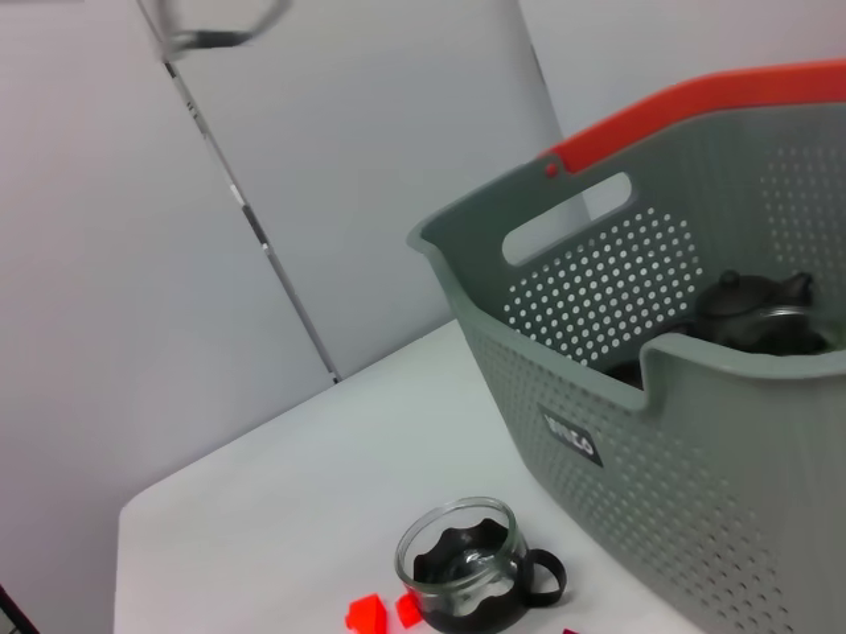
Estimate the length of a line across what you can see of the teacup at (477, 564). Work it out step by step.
Physical size ≈ 7.0 cm
Opposite edges: (414, 596), (525, 541)
Size in pixels = √((525 − 414)² + (596 − 541)²) = 124 px
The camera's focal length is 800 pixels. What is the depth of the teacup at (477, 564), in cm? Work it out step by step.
Distance = focal length × physical size / size in pixels = 800 × 7.0 / 124 = 45.2 cm
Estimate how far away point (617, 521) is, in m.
0.42
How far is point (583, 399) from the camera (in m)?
0.37
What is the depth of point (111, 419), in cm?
77.4
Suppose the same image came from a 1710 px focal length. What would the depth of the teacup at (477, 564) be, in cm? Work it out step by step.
Distance = focal length × physical size / size in pixels = 1710 × 7.0 / 124 = 96.5 cm
